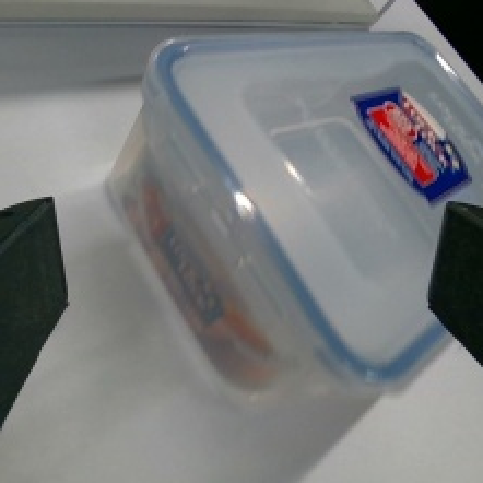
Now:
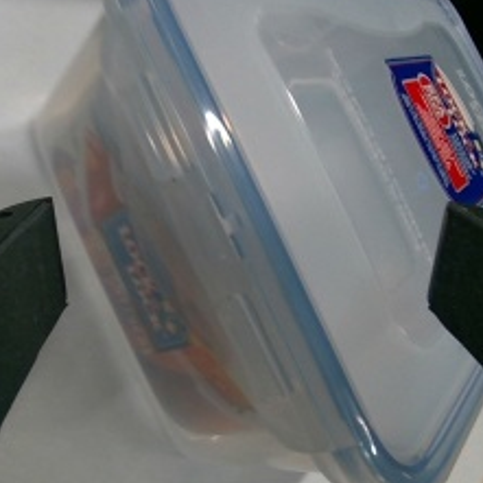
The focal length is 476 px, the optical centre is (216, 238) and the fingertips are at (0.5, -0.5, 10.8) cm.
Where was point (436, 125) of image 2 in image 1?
[401, 139]
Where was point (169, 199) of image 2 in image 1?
[194, 210]
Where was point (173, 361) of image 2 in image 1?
[217, 330]
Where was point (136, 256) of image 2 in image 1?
[182, 257]
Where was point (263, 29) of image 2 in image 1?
[246, 96]
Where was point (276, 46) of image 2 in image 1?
[257, 107]
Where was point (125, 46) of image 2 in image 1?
[156, 120]
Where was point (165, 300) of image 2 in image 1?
[204, 284]
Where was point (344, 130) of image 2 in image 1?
[316, 150]
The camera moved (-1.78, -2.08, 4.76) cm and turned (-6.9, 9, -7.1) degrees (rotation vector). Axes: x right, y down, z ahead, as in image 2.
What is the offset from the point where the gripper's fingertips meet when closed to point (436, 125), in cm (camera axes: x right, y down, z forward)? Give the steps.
Match in image 1: (401, 139)
Lens distortion: small
Without the rotation = (401, 139) rotated by (6.9, -9, 7.1) degrees = (337, 103)
Shift in x = 337 − 436 = -99 px
Pixels from centre = 337 − 216 = 121 px
Depth = (focal length × move right − pixels from centre × move ahead) ÷ shift = (476 × (-1.78) − 121 × 4.76) ÷ (-99) = (-847.28 − 575.96) ÷ (-99) = -1423.24 ÷ (-99) = 14.4 cm
Right of the camera = (x − centre x) × depth ÷ focal length = (436 − 216) × 14.4 ÷ 476 = 6.7 cm
Down from the camera = (y − centre y) × depth ÷ focal length = (125 − 238) × 14.4 ÷ 476 = -3.4 cm
Offset = (right, down, depth) − fingertips = (6.7, -3.4, 14.4) − (0.5, -0.5, 10.8) = (6.2, -2.9, 3.6) cm
Between the fingers? no
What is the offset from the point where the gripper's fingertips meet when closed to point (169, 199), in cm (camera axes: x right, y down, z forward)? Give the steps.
Match in image 1: (194, 210)
Lens distortion: small
Without the rotation = (194, 210) rotated by (6.9, -9, 7.1) degrees = (125, 143)
Shift in y = 143 − 199 = -56 px
Pixels from centre = 143 − 238 = -95 px
Depth = (focal length × move down − pixels from centre × move ahead) ÷ shift = (476 × (-2.08) − (-95) × 4.76) ÷ (-56) = (-990.08 − (-452.2)) ÷ (-56) = -537.88 ÷ (-56) = 9.6 cm
Right of the camera = (x − centre x) × depth ÷ focal length = (169 − 216) × 9.6 ÷ 476 = -0.9 cm
Down from the camera = (y − centre y) × depth ÷ focal length = (199 − 238) × 9.6 ÷ 476 = -0.8 cm
Offset = (right, down, depth) − fingertips = (-0.9, -0.8, 9.6) − (0.5, -0.5, 10.8) = (-1.4, -0.3, -1.2) cm
Between the fingers? yes
